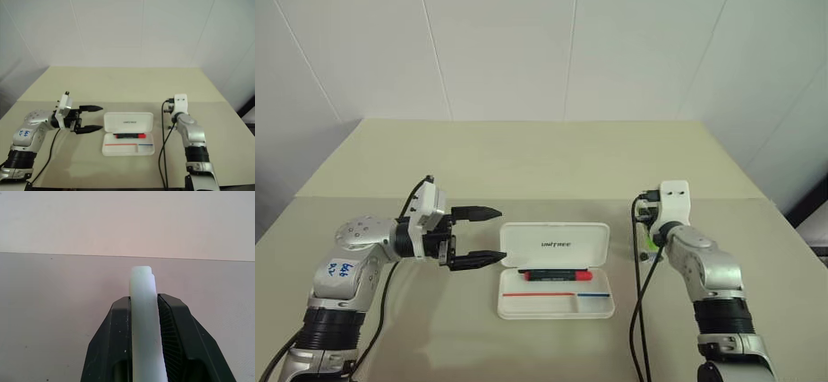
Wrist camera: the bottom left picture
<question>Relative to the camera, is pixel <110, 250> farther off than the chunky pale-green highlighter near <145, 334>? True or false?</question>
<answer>true</answer>
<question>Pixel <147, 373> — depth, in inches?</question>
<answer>around 3.1 inches</answer>
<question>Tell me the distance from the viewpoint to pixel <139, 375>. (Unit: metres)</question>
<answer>around 0.080 metres</answer>
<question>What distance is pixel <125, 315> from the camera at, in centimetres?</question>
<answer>around 7.2 centimetres</answer>
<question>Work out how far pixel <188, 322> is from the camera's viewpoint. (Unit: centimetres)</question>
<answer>around 6.7 centimetres</answer>
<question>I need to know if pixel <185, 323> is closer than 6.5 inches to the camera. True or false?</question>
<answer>true</answer>
